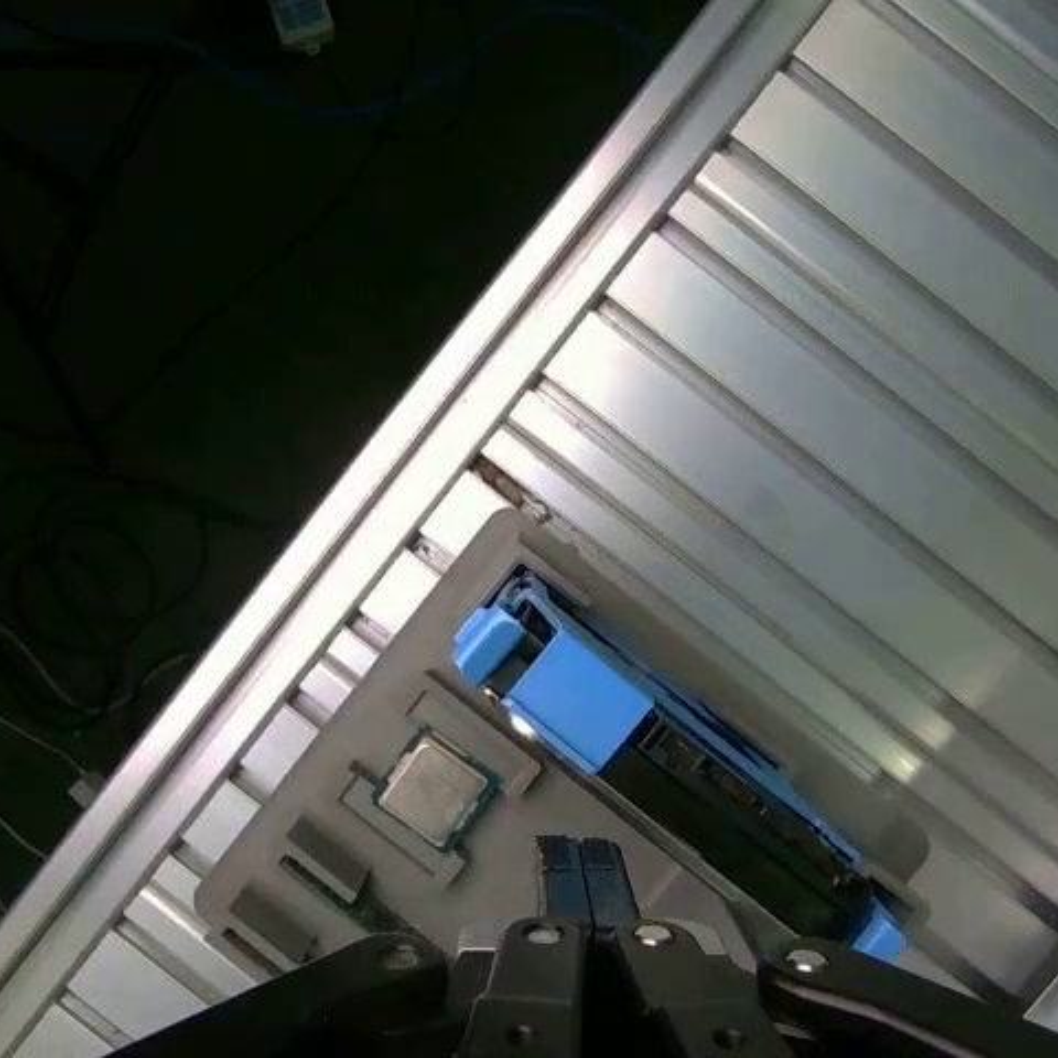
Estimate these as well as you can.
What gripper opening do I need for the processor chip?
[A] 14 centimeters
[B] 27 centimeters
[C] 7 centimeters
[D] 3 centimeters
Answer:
[D] 3 centimeters
